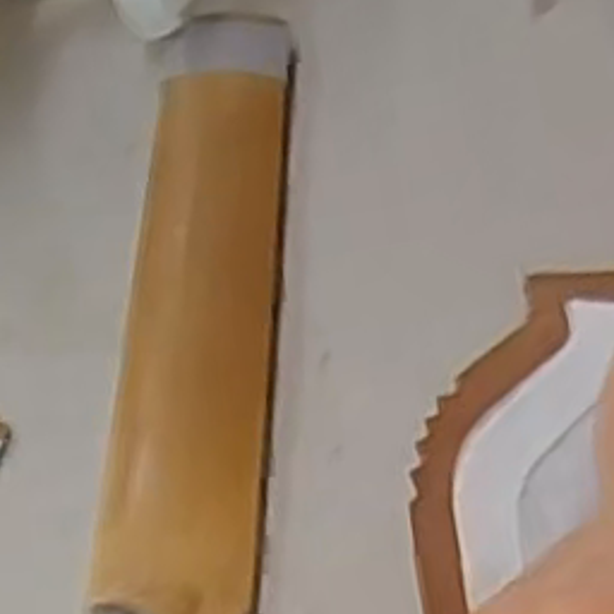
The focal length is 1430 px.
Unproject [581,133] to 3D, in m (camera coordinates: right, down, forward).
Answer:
(0.068, -0.043, 0.363)

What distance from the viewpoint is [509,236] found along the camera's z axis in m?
0.334

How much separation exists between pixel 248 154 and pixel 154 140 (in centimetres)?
2.3

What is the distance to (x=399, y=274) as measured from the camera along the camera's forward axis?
322 mm

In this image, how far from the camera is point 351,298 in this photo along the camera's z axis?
1.034 ft

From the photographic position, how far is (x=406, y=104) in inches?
14.41

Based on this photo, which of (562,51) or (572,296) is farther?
(562,51)

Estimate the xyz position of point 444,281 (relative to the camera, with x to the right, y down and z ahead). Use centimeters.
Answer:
(3.0, -0.6, 32.0)

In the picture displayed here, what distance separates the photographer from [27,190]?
33.7cm

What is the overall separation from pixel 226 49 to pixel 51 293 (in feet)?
0.280

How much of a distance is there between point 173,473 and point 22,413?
40 millimetres

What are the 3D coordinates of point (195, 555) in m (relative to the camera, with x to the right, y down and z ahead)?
(-0.020, 0.045, 0.259)

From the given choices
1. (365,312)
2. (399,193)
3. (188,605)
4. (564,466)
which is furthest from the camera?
(399,193)

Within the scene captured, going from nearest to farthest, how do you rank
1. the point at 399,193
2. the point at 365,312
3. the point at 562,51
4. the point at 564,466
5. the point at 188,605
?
1. the point at 188,605
2. the point at 564,466
3. the point at 365,312
4. the point at 399,193
5. the point at 562,51

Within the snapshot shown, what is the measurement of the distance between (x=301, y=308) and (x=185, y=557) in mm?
70

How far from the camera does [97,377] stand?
302 mm

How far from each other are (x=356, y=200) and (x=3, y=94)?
0.307 ft

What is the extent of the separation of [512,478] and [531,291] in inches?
2.04

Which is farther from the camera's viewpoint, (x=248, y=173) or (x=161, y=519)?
(x=248, y=173)

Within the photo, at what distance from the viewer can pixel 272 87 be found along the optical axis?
0.352 m

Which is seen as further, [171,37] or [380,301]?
[171,37]

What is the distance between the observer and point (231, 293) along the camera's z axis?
0.988 feet

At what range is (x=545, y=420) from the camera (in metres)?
0.286
